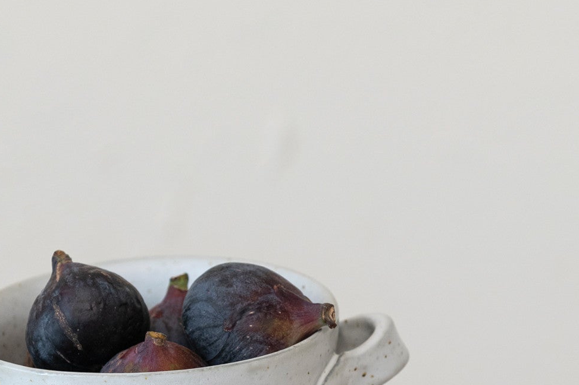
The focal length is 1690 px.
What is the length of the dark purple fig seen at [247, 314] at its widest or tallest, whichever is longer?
5.2 centimeters
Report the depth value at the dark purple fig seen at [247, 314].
56.5 centimeters
